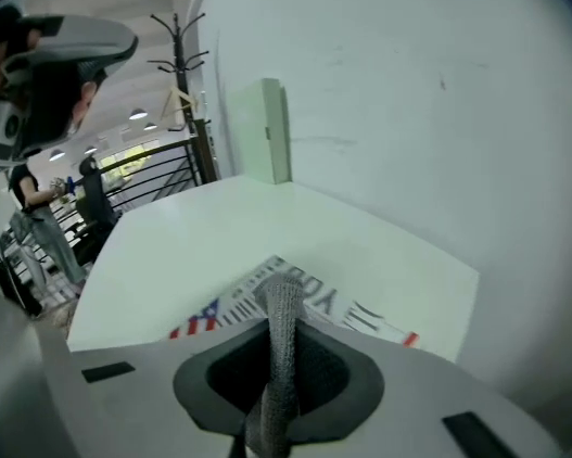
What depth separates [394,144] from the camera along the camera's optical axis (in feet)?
0.82

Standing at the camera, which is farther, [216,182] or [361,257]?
[216,182]

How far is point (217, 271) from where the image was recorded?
21.8 cm

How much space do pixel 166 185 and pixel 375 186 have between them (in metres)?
3.33

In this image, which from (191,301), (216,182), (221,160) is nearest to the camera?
(191,301)

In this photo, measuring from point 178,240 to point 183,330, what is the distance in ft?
0.74

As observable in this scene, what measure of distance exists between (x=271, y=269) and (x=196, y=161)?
1.02 meters

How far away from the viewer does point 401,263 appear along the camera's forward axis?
21.0cm

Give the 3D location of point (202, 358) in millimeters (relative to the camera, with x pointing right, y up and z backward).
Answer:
(-34, -53, -52)

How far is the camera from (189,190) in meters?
0.58

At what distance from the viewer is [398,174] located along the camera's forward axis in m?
0.26

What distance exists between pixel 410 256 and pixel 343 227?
0.12 metres

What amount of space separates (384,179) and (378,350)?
313 mm

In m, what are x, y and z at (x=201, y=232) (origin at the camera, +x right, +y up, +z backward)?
(-0.170, -0.006, -0.310)

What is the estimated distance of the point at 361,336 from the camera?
7.2 cm

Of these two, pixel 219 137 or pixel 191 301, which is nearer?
pixel 191 301

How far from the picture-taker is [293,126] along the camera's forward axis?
45.2 cm

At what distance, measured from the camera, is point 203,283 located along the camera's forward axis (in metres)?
0.20

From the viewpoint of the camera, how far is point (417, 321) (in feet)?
0.44

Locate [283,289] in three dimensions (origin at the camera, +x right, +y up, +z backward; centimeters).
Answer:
(-0.1, -3.8, -10.0)

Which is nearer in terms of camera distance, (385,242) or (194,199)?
(385,242)

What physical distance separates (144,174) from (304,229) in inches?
128.94

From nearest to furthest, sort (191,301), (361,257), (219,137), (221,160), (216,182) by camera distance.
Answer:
(191,301) → (361,257) → (216,182) → (219,137) → (221,160)
